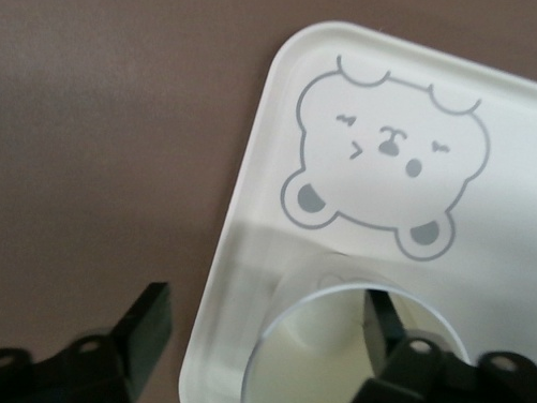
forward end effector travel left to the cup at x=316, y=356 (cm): 3.9
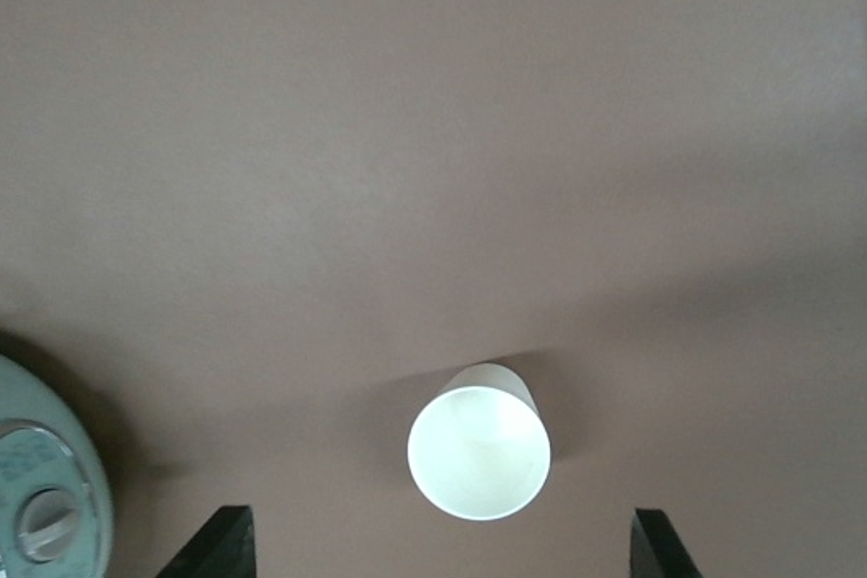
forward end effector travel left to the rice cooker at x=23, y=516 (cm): 18.3
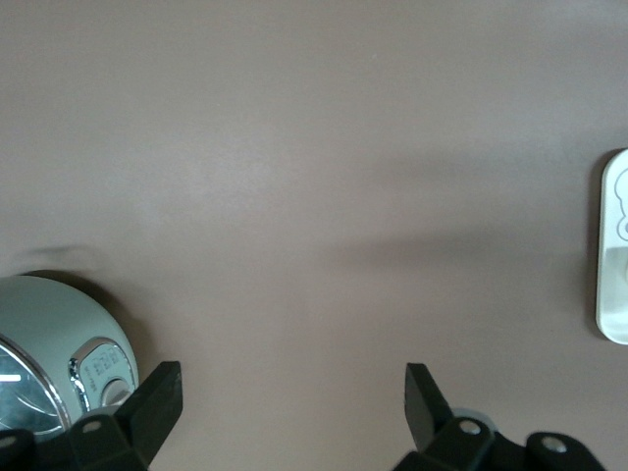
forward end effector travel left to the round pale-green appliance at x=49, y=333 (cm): 19.8
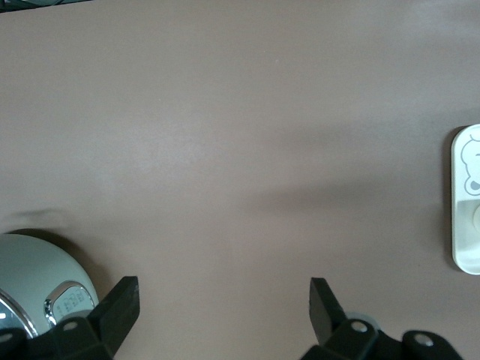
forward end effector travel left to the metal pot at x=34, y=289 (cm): 18.0
